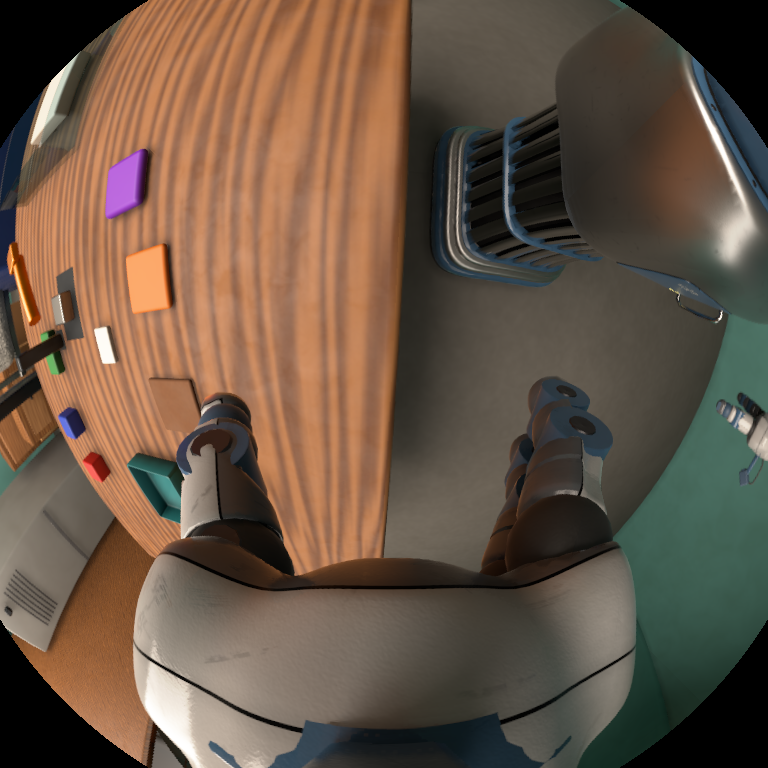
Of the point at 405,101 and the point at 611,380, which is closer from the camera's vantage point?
the point at 405,101

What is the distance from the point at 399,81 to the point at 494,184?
405 mm

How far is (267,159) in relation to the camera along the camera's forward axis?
7.26 inches

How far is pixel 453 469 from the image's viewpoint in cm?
133.5

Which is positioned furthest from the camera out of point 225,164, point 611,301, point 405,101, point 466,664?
point 611,301

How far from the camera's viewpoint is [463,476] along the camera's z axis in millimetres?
1362

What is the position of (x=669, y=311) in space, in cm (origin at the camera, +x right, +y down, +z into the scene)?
(164.3, -41.7, 89.6)

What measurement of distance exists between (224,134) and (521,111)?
3.717ft

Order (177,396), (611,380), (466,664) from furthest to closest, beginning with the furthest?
(611,380), (177,396), (466,664)

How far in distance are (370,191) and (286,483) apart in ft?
1.287

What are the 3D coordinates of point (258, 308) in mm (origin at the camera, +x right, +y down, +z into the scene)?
(-132, -79, 257)

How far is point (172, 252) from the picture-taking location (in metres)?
0.219

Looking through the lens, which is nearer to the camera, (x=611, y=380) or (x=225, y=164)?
(x=225, y=164)

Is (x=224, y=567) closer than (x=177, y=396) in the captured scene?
Yes

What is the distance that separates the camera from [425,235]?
84.2 cm

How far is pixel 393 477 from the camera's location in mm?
1356

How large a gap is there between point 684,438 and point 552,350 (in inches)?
86.05

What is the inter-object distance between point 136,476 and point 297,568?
0.417 meters

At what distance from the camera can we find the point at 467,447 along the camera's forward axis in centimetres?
126.7

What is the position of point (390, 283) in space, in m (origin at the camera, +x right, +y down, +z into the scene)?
(0.006, -0.096, 0.249)

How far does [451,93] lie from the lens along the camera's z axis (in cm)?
56.0

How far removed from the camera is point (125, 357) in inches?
10.87

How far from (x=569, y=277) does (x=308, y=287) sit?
110.9cm
